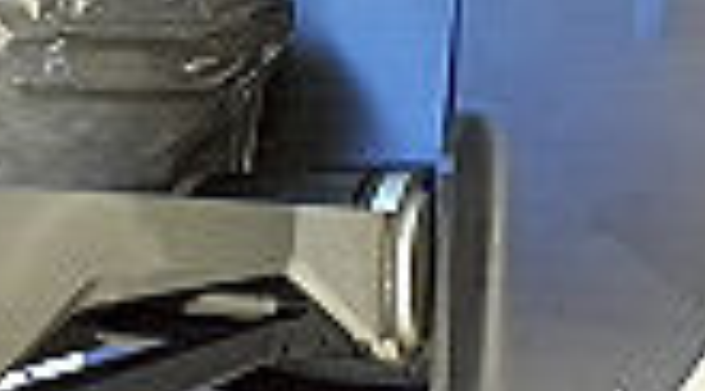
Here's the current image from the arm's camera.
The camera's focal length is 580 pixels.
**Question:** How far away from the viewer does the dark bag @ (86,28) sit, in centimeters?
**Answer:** ~30.8 cm

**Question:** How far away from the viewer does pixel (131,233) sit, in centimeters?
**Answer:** ~18.3 cm

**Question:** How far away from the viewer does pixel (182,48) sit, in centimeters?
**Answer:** ~35.8 cm

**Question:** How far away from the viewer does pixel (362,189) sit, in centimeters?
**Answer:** ~35.9 cm

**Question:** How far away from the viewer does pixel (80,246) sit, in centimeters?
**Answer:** ~17.0 cm

